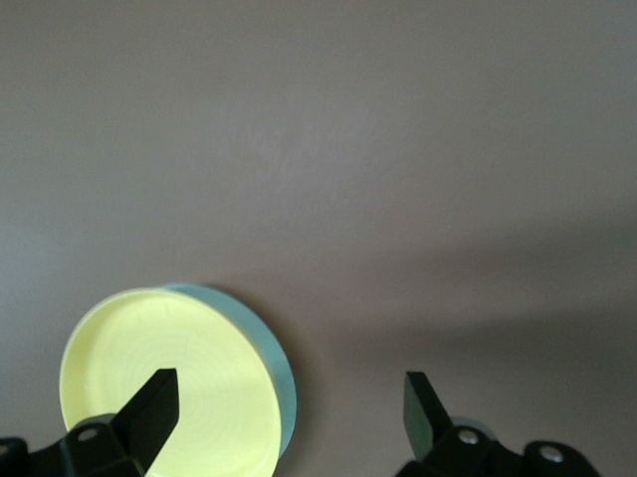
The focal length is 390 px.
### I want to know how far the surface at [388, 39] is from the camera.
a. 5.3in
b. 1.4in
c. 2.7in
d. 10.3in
d

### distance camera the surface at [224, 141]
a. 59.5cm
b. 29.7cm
b

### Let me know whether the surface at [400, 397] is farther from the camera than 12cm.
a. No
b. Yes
b

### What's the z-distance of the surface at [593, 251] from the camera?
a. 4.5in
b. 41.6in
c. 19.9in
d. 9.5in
d

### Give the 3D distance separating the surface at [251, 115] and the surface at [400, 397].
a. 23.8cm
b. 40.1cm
a

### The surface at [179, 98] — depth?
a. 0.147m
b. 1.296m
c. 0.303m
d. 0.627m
c

